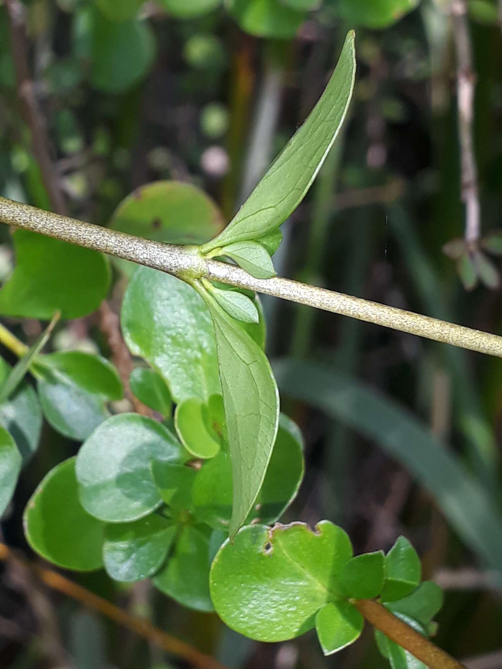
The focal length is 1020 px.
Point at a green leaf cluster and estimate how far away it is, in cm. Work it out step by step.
Position in the image: (316, 587)
Edges: (210, 575), (441, 598)
Apparent span = √((441 − 210)² + (598 − 575)²) = 232 px
True span ≈ 5.0 cm
Distance from the camera = focal length × true span / apparent span = 1020 × 5.0 / 232 = 22.0 cm
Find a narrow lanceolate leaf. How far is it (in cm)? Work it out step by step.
Position in the image: (245, 409)
Edges: (201, 286), (233, 535)
Apparent span = √((233 − 201)² + (535 − 286)²) = 251 px
True span ≈ 4.8 cm
Distance from the camera = focal length × true span / apparent span = 1020 × 4.8 / 251 = 19.5 cm
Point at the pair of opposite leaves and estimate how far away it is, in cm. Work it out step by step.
Position in the image: (244, 247)
Edges: (232, 536), (349, 35)
Apparent span = √((349 − 232)² + (536 − 35)²) = 514 px
True span ≈ 10.0 cm
Distance from the camera = focal length × true span / apparent span = 1020 × 10.0 / 514 = 19.8 cm
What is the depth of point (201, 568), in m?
0.241
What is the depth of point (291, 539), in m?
0.219
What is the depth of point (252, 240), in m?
0.212
